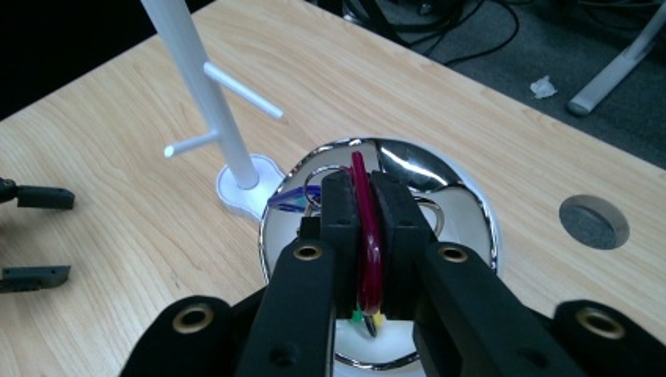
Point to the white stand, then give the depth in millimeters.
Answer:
(206, 95), 216 millimeters

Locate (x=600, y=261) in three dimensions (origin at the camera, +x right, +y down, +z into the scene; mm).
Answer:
(201, 55, 254)

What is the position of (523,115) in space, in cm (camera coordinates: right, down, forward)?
(18.9, -7.2, 33.6)

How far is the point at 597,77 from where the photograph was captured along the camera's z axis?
1179mm

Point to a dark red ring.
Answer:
[363, 228]

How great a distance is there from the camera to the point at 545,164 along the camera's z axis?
304 mm

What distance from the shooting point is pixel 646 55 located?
1209 millimetres

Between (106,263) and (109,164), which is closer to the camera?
(106,263)

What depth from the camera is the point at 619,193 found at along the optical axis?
28.2 centimetres

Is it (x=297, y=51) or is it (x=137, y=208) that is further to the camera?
(x=297, y=51)

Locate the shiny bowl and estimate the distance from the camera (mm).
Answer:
(464,212), 172 mm

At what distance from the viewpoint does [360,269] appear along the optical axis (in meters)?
0.084

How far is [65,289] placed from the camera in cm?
28.3

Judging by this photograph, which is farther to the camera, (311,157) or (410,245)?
(311,157)

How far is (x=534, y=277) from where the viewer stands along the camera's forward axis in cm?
25.2

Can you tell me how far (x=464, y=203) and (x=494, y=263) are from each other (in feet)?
0.103

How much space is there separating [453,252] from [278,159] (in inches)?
10.94

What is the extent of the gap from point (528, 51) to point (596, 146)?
49.22 inches

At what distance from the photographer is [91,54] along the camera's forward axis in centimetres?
82.7

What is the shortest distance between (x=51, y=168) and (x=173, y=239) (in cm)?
18.2
